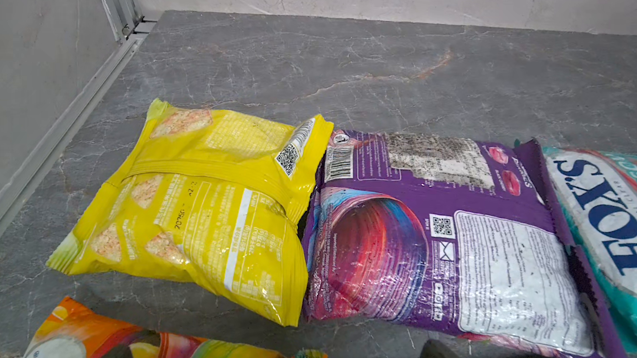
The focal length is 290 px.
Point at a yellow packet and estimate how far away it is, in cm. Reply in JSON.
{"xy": [200, 206], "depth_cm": 14.3}
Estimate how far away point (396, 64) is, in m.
0.302
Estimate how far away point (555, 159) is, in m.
0.190
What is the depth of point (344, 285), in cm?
14.5
